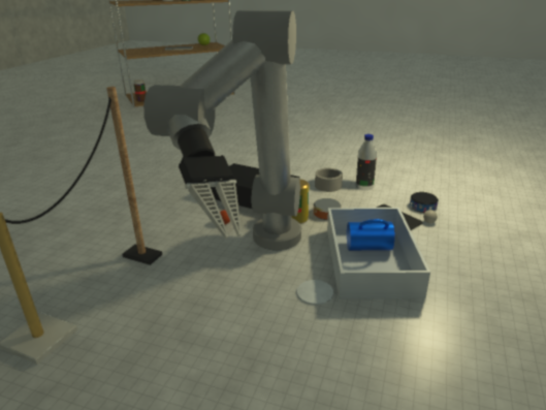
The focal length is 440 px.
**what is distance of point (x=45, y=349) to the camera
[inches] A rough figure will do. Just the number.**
35

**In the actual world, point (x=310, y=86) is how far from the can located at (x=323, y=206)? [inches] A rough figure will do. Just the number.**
66

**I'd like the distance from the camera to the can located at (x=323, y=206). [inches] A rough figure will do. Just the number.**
53

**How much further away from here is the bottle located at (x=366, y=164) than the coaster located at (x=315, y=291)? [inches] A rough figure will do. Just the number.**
17

